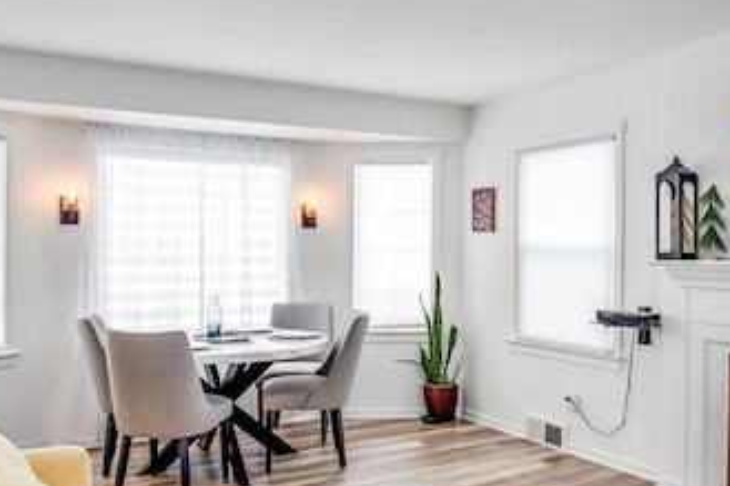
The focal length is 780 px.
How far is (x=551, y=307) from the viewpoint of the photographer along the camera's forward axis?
5468 millimetres

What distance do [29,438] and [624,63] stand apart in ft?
15.0

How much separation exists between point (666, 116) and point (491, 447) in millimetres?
2452

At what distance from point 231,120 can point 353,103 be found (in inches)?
36.5

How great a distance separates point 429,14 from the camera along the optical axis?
3.96 metres

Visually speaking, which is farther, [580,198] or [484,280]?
[484,280]

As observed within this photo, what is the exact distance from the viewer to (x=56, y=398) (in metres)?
5.49

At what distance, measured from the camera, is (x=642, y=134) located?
467 cm

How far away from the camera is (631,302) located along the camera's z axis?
15.5 feet

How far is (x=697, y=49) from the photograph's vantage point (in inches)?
168

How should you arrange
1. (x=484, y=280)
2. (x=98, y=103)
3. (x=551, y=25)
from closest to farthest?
(x=551, y=25) → (x=98, y=103) → (x=484, y=280)

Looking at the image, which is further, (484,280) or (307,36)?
(484,280)

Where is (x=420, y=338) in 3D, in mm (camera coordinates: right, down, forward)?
(465, 792, 6398)

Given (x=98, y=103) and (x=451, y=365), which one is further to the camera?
(x=451, y=365)

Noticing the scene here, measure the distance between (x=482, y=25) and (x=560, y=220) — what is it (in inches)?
69.5

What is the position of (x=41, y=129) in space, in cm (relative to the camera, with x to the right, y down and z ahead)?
(-214, -73, 552)

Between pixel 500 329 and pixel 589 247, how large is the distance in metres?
1.12

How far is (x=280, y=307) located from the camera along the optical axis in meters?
6.00

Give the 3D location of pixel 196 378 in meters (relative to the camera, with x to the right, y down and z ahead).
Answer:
(-0.88, 0.72, 4.16)

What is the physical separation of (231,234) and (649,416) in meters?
3.32

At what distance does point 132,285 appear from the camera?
5.74 metres

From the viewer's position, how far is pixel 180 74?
5.28 metres

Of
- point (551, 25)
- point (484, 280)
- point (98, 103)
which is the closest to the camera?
point (551, 25)
